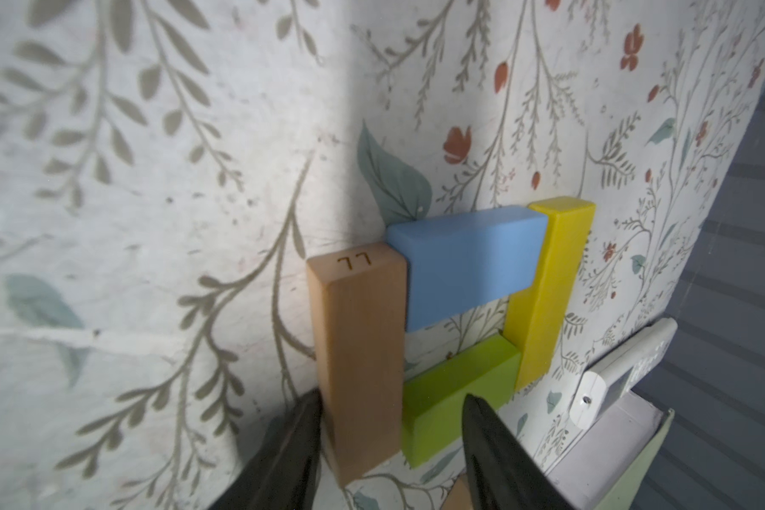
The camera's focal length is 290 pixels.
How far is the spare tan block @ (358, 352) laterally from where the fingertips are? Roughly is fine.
Just about 1 cm to the left.
